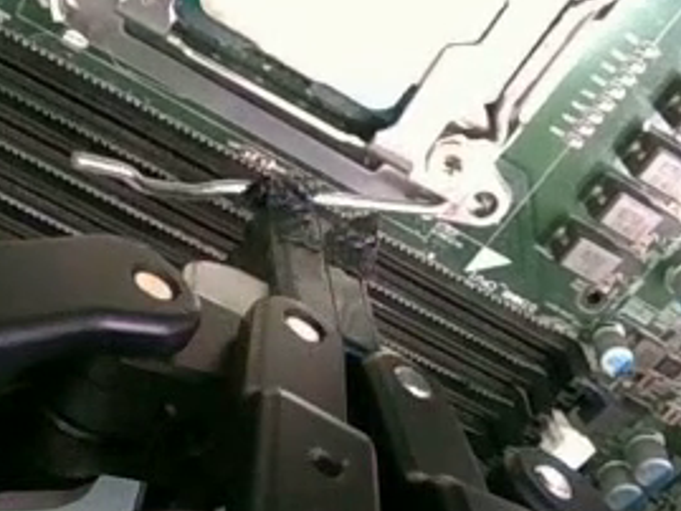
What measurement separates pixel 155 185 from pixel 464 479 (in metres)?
0.096

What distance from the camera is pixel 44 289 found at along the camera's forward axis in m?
0.099

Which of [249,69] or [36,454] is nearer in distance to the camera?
[36,454]

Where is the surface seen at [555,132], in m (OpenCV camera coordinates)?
(0.038, -0.022, 0.187)

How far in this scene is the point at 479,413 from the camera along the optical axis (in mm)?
214

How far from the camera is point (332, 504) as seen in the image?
86 millimetres

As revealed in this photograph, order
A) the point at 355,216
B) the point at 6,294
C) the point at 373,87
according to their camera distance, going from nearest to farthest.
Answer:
the point at 6,294 → the point at 373,87 → the point at 355,216

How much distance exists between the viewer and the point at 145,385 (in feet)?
0.346

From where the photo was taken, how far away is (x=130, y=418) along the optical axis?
4.17 inches

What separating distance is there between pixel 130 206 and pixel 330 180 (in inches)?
1.49

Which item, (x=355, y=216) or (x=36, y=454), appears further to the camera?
(x=355, y=216)

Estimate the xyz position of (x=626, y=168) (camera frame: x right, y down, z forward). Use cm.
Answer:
(5.1, -1.6, 19.1)

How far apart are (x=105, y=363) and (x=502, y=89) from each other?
0.325 ft

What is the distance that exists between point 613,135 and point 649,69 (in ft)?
0.042

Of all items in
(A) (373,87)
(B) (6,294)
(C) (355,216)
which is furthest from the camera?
(C) (355,216)

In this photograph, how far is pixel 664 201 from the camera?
0.193 m

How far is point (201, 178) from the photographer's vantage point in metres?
0.185

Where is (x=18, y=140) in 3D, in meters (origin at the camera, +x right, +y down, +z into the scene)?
(-0.058, -0.021, 0.177)

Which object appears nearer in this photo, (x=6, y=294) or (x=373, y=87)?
(x=6, y=294)

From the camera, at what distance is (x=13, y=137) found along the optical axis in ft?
0.581

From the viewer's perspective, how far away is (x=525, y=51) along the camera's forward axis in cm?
17.4

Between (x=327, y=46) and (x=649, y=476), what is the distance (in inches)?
4.61

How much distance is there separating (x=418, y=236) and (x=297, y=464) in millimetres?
111
